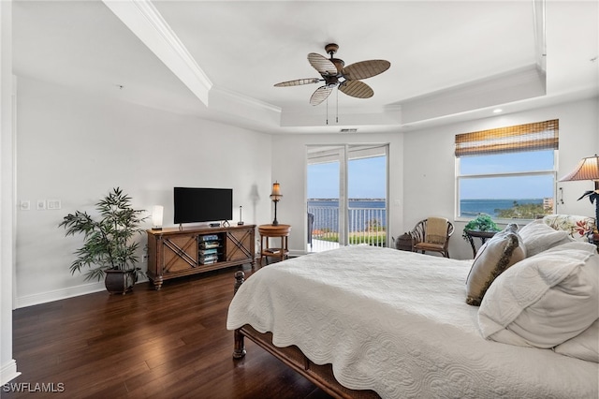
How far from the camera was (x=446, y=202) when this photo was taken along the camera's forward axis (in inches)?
178

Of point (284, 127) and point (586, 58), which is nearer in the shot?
point (586, 58)

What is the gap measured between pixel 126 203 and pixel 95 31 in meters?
2.21

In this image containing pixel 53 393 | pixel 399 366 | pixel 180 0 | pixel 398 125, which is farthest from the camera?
pixel 398 125

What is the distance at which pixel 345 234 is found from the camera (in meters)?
5.29

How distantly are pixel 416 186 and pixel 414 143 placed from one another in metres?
0.83

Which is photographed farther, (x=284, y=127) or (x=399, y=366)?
(x=284, y=127)

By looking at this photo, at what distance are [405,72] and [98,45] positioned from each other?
3302 millimetres

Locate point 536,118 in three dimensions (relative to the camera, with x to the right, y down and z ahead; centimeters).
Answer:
(344, -117, 372)

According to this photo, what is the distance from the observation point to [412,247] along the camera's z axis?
4379 millimetres

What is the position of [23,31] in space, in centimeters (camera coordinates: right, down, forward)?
(-220, -134, 204)

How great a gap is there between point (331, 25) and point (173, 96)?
2160mm

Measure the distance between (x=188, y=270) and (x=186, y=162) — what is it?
5.60 feet

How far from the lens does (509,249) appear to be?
4.28ft

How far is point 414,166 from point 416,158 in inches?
5.8

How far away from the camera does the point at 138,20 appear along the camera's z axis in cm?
211

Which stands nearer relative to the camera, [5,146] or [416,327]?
[416,327]

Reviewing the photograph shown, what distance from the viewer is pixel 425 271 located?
6.30 feet

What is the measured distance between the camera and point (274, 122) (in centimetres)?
472

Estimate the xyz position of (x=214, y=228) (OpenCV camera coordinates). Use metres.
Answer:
(-1.33, 0.45, 4.03)

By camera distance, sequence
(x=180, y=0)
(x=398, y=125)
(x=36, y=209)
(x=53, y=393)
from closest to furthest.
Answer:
(x=53, y=393), (x=180, y=0), (x=36, y=209), (x=398, y=125)

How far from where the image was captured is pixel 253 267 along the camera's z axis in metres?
4.45

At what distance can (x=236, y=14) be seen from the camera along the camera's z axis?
224cm
